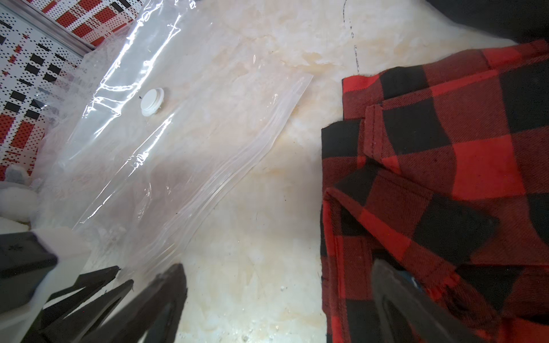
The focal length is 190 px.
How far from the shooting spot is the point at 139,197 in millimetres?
303

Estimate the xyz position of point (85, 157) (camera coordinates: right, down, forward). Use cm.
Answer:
(-40.4, -2.4, 40.9)

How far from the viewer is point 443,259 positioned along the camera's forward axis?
0.13 metres

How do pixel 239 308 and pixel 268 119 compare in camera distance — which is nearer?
pixel 239 308

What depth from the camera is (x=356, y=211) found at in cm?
14.2

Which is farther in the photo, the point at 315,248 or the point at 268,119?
the point at 268,119

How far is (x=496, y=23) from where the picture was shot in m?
0.16

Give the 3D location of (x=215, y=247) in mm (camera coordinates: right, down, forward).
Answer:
(-70, 85, 224)

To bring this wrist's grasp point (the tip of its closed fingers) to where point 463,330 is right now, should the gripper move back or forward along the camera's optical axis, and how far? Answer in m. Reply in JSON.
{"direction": "back", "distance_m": 0.036}

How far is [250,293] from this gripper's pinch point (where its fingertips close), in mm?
121

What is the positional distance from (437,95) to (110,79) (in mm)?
655

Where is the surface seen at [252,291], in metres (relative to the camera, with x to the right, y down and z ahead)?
(-0.023, 0.115, 0.193)

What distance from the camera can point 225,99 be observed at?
0.29 m

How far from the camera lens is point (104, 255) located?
29.4cm

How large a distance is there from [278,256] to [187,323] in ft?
0.41

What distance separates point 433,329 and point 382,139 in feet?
0.41

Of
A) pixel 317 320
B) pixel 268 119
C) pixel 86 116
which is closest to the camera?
pixel 317 320

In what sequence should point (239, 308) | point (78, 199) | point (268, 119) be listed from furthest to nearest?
1. point (78, 199)
2. point (268, 119)
3. point (239, 308)

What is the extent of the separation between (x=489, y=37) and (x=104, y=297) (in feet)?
1.45

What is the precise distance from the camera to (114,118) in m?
0.41

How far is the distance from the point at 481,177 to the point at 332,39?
0.21 m

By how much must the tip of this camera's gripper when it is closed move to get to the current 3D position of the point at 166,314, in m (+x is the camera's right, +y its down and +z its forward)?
(-0.049, 0.009, -0.010)

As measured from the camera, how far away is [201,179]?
26.4 centimetres

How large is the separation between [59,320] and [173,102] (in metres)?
0.29

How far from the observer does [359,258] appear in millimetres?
145

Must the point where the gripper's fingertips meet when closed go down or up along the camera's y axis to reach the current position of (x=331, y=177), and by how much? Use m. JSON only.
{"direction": "up", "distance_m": 0.043}
